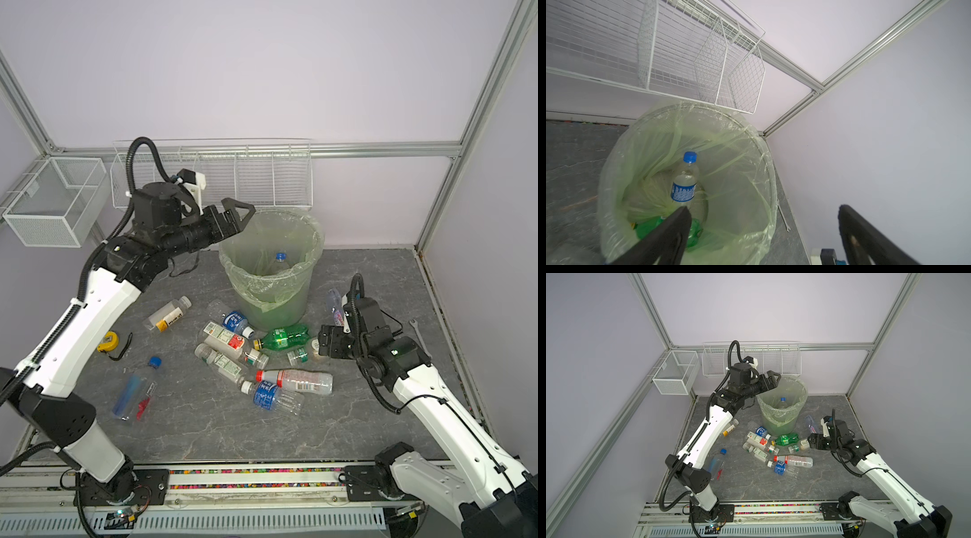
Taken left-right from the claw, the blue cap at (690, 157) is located 15.1 cm left.
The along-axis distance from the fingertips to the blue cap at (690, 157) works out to 20.0 cm.
